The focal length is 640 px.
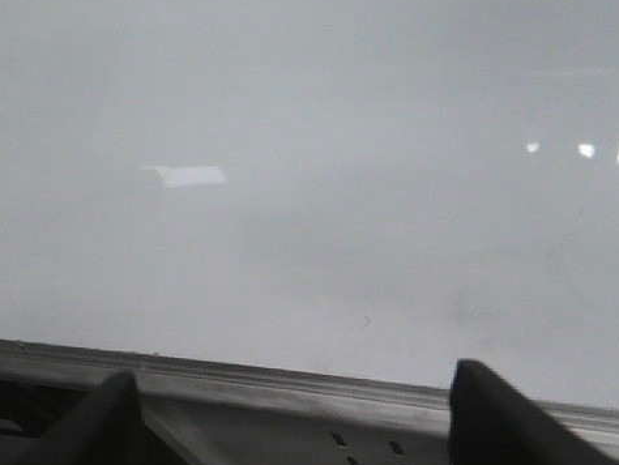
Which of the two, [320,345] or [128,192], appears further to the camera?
[128,192]

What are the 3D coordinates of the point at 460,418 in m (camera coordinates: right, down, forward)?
(0.026, 0.032, 0.110)

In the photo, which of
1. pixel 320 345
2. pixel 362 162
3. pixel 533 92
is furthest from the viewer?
pixel 320 345

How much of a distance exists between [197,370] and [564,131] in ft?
0.59

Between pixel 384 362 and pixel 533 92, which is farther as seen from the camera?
pixel 384 362

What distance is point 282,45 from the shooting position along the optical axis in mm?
244

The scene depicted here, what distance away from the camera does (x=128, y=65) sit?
10.71 inches

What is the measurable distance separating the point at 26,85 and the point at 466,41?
19.9 centimetres

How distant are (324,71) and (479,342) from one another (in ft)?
0.38

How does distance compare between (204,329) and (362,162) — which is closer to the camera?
(362,162)

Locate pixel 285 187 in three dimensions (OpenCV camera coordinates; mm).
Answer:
(-10, -18, 255)

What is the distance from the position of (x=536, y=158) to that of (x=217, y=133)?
0.405 feet

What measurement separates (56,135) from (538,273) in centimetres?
21.6

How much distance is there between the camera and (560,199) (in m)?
0.22

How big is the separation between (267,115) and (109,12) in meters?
0.08

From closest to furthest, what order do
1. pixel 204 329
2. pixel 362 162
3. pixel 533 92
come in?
pixel 533 92, pixel 362 162, pixel 204 329

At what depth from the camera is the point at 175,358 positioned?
0.29 meters

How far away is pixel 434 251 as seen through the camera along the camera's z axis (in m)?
0.24

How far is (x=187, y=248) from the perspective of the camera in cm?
27.9

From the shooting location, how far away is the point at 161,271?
286 millimetres

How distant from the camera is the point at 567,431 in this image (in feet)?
0.29

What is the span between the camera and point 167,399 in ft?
0.97

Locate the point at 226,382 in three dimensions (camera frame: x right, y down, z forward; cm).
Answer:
(-3.7, 6.6, 28.2)
